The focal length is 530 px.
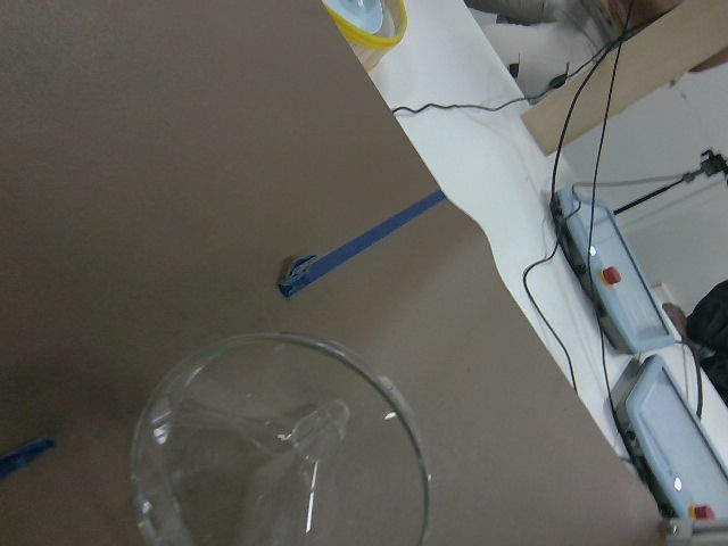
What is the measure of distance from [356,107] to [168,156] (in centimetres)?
18.6

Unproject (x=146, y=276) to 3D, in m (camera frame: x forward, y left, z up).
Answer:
(0.248, 0.102, 0.000)

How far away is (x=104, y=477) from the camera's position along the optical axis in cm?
20.3

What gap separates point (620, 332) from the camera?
0.789 m

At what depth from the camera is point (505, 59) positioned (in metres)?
1.109

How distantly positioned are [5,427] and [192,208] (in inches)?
5.30

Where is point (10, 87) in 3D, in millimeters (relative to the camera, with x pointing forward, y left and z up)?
(242, 163, 87)

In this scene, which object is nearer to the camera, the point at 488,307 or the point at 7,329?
the point at 7,329

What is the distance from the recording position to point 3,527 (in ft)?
0.581

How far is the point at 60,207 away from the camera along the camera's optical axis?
0.769ft

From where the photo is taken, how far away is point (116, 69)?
0.285 m

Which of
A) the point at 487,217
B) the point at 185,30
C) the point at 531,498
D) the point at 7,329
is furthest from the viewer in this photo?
the point at 487,217

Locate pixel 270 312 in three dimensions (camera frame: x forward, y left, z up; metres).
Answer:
(0.287, 0.051, -0.020)

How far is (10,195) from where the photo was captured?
0.730ft

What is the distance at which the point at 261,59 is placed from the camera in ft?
1.215

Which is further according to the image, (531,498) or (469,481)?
(531,498)

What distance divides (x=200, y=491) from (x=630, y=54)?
910mm

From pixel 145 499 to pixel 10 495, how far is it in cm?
4.7

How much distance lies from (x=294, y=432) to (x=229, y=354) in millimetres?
51

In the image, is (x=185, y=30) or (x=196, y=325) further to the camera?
(x=185, y=30)

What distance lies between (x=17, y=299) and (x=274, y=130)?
19.3 centimetres

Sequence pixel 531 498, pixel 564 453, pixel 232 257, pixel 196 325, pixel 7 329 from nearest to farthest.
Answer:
pixel 7 329 < pixel 196 325 < pixel 232 257 < pixel 531 498 < pixel 564 453

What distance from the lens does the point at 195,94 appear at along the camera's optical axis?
31.6 centimetres
